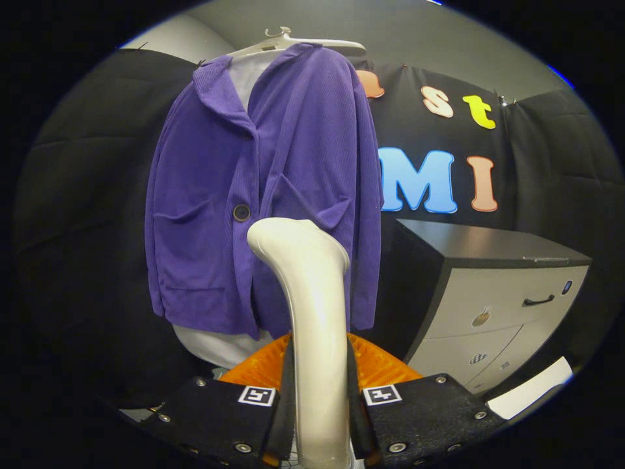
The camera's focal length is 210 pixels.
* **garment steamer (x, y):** [312, 312]
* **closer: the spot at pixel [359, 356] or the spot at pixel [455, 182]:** spot at pixel [359, 356]
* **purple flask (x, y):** Not visible.
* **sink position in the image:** No sink visible.
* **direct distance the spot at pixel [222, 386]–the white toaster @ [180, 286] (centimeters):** Not in the image.
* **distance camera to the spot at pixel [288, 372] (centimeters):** 9
